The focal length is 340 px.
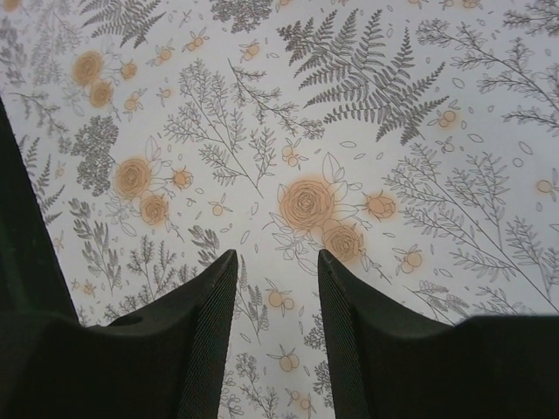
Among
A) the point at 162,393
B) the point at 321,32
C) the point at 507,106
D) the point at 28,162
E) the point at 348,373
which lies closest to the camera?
the point at 162,393

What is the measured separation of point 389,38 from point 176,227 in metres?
0.238

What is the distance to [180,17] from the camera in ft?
1.122

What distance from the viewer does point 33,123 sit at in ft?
1.232

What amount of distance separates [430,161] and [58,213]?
13.73 inches

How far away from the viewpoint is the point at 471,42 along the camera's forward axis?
25.7 centimetres

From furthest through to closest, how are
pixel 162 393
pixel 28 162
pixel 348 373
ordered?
pixel 28 162
pixel 348 373
pixel 162 393

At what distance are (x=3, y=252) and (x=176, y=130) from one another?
22.9 centimetres

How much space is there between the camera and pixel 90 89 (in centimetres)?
36.0

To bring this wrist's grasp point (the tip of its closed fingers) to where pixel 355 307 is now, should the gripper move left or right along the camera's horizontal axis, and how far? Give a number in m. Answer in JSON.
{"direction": "right", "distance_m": 0.020}

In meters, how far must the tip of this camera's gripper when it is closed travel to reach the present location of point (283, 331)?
0.131

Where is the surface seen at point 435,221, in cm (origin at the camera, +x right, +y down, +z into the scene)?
(11.0, 0.6, 24.3)

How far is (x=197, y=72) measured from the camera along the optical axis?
1.062ft

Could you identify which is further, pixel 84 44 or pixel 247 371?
pixel 84 44

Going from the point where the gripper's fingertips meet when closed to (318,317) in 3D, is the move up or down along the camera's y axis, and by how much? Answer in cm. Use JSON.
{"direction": "down", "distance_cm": 5.8}

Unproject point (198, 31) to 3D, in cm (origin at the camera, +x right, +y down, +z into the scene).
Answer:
(-7.9, -17.7, 33.2)

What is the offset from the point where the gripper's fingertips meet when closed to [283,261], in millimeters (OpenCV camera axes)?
(4, 18, 120)

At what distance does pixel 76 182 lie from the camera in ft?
1.126

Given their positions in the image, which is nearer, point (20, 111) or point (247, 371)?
point (247, 371)

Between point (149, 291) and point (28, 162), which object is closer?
point (149, 291)

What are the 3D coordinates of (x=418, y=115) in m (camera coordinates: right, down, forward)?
(0.105, -0.074, 0.258)

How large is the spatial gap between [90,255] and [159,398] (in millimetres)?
304

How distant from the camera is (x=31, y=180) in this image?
362 mm

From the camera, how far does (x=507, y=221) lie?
23.0 centimetres

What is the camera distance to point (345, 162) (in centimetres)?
26.8

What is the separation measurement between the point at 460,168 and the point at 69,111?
0.382m

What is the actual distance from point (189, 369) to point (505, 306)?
0.224 metres
